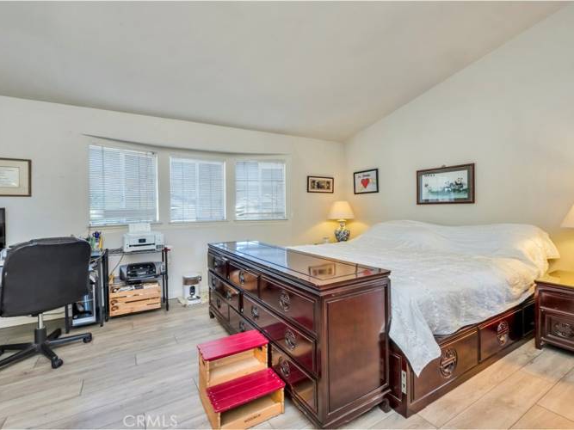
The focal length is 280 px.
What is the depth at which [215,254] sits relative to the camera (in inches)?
112

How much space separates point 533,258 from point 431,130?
1933 mm

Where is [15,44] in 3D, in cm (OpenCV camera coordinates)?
(-217, -137, 224)

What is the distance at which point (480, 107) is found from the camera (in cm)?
324

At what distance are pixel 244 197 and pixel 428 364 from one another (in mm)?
3315

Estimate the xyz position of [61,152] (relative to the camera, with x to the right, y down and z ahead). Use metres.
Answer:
(-2.45, -0.68, 3.05)

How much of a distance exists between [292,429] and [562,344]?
2254 millimetres

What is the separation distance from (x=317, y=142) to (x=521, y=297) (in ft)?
11.4

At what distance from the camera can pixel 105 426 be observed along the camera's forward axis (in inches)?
60.3

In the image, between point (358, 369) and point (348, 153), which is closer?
point (358, 369)

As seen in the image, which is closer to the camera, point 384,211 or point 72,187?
point 72,187

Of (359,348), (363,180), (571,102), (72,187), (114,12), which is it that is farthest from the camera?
(363,180)

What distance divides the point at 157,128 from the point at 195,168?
2.40 feet

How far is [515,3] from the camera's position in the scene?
8.31 feet

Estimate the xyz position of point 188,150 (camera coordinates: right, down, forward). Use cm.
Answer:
(-137, -90, 390)

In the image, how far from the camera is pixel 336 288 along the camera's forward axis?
1.42 meters

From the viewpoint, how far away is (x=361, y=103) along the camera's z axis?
151 inches

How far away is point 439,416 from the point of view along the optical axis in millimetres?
1593

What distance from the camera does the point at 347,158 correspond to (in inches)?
199

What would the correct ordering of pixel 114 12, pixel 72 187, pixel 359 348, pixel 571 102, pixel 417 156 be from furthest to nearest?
1. pixel 417 156
2. pixel 72 187
3. pixel 571 102
4. pixel 114 12
5. pixel 359 348

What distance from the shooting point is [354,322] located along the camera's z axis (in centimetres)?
149

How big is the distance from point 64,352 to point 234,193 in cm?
268

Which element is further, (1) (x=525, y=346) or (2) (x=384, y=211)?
(2) (x=384, y=211)
